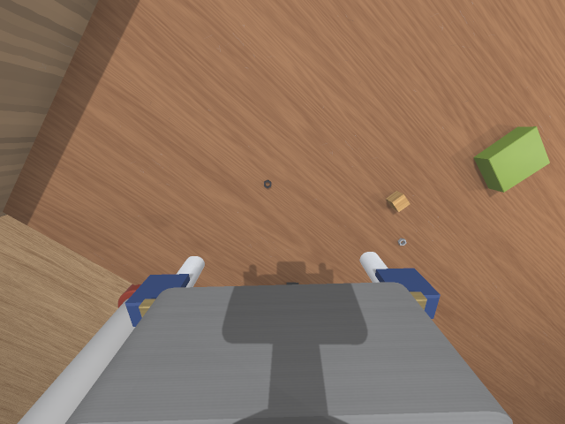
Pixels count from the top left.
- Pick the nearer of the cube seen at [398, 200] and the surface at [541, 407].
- I'd say the cube seen at [398, 200].
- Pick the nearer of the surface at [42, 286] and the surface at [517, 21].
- I'd say the surface at [517, 21].
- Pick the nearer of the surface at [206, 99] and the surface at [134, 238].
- I'd say the surface at [206, 99].
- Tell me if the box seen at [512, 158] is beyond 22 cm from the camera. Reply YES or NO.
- YES.
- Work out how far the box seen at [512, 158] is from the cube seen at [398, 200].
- Best guess: 18.6 cm.
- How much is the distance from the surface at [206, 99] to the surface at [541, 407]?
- About 118.5 cm, straight-line.
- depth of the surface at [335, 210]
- About 41.2 cm from the camera.
